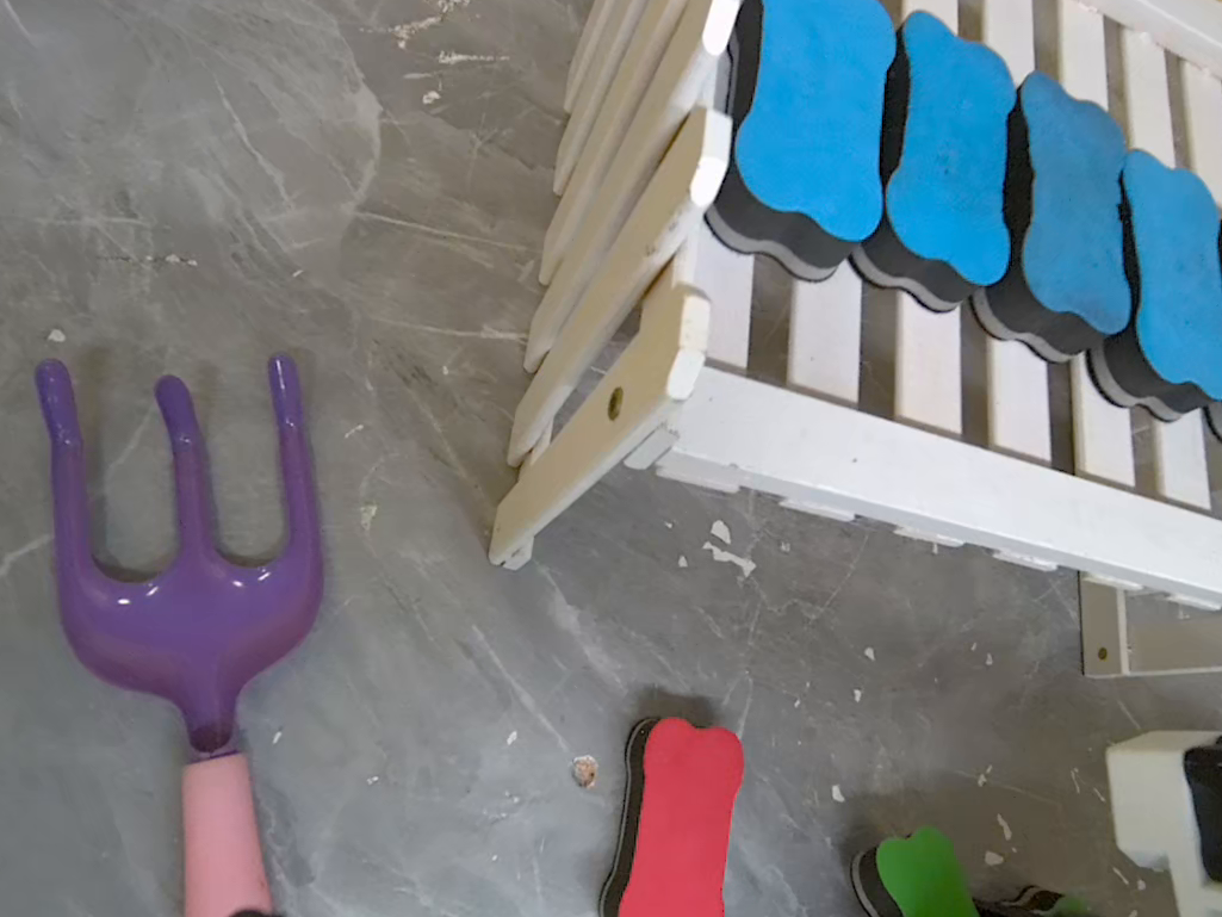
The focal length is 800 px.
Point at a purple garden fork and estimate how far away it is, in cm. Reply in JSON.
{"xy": [184, 634], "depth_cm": 24.1}
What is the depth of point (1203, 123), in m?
0.287
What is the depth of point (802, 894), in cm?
30.3
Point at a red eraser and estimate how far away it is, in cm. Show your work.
Location: (661, 908)
Opposite edges: (621, 831), (727, 846)
Apparent size = √((727 − 621)² + (846 − 831)²) = 107 px
True size ≈ 3.7 cm
Distance from the camera = focal length × true size / apparent size = 800 × 3.7 / 107 = 27.7 cm
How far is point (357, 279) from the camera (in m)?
0.295
